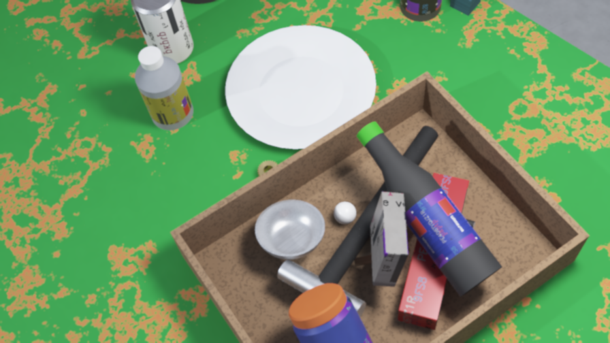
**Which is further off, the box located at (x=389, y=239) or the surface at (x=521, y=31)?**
surface at (x=521, y=31)

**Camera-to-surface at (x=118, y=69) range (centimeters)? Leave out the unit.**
117.3

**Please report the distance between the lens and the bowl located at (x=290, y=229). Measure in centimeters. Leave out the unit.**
99.7

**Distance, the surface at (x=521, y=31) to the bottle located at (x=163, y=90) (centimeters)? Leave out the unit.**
53.4

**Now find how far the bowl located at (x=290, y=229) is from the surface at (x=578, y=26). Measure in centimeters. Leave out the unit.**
145.6

